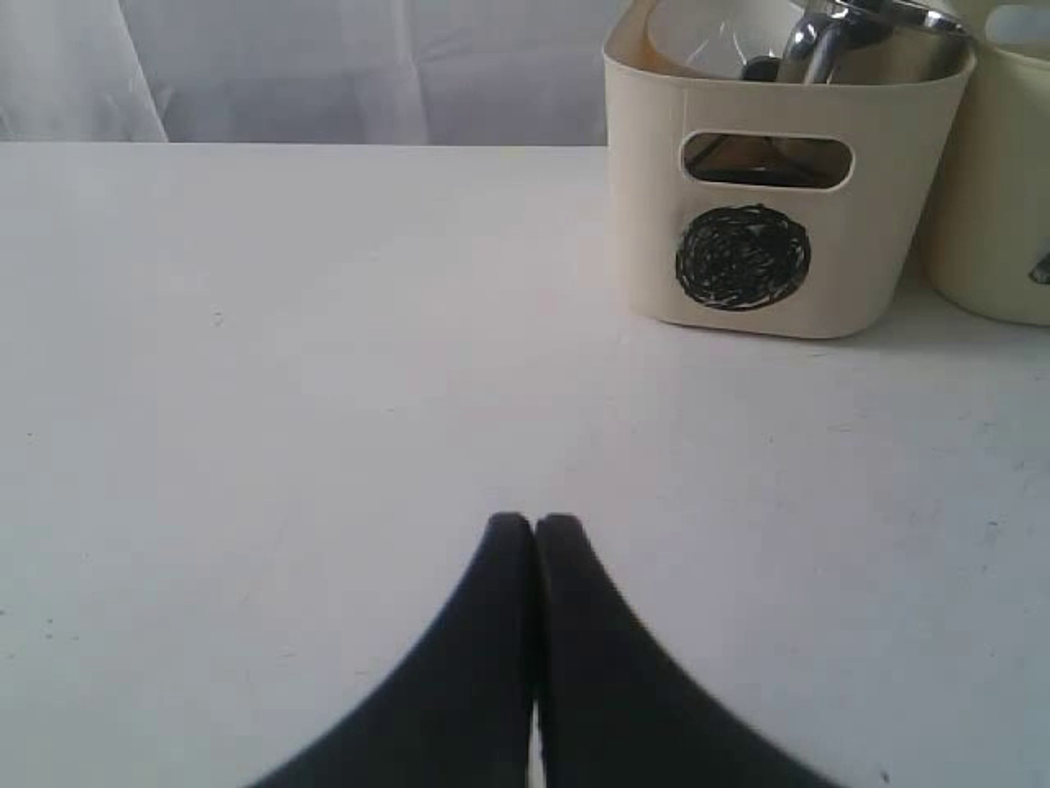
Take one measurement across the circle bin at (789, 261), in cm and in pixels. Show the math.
Physical size ≈ 15.7 cm
Opposite edges: (608, 152), (922, 205)
Size in the image = √((922 − 608)² + (205 − 152)²) = 318 px
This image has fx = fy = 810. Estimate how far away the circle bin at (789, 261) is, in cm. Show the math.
Depth = focal length × physical size / size in the image = 810 × 15.7 / 318 = 40.0 cm
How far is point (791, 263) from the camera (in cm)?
41.3
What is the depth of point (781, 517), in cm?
34.4
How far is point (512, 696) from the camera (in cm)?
7.3
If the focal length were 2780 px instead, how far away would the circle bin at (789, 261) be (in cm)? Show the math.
Depth = focal length × physical size / size in the image = 2780 × 15.7 / 318 = 137.3 cm
